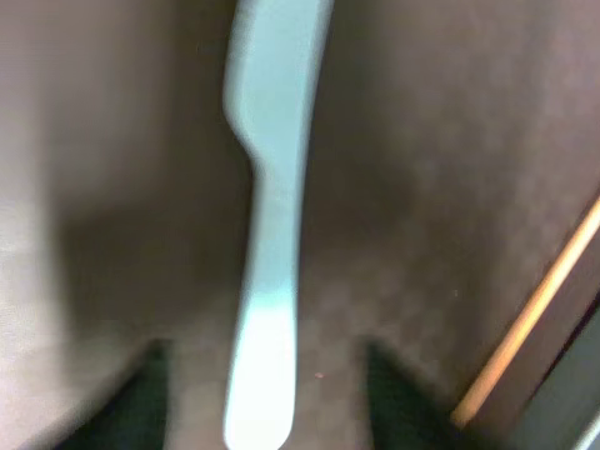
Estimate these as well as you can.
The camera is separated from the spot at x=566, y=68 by 18.8 cm.
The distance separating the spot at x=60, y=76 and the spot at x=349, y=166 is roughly 8.6 cm.
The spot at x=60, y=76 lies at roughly 8.7 cm from the camera.
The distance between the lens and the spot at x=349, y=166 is 13.5 cm.
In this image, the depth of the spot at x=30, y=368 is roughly 9.7 cm.
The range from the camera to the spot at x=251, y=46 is 10.9 cm.
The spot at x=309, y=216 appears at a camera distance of 13.1 cm.
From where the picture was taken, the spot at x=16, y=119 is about 8.4 cm away.
